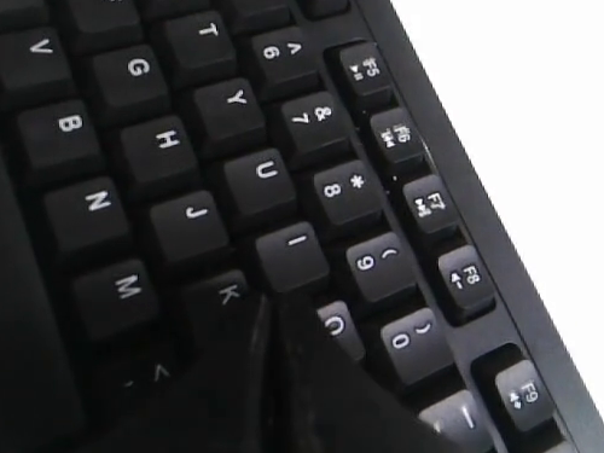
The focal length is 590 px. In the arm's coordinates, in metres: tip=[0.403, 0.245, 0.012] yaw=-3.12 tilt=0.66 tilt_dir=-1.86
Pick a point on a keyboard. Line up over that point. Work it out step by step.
Keyboard: pixel (138, 68)
Going straight down, the gripper lands at: (264, 366)
Error right in the image ~ -0.031 m
Error up in the image ~ 0.067 m
Image right, in the arm's axes = (cos(yaw), sin(yaw)) = (cos(-3.12), sin(-3.12)) = (-1.000, -0.022)
Image up, in the arm's axes = (-sin(yaw), cos(yaw)) = (0.022, -1.000)
Move = error right * image right + error up * image up = -0.031 * (-1.000, -0.022) + 0.067 * (0.022, -1.000) = (0.032, -0.066) m
Goal = tip + move = (0.403, 0.245) + (0.032, -0.066) = (0.435, 0.179) m
Length of the move = sqrt(0.032**2 + (-0.066)**2) = 0.073 m
Lined up before the move (within 0.02 m)? 0.073 >= 0.02, so no
